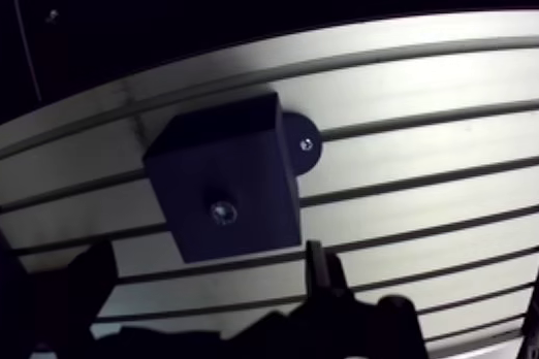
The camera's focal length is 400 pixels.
The physical width of the dark block seen at (221, 175) comes out to 0.076m.
Looking through the camera, the dark block seen at (221, 175) is about 0.209m away.
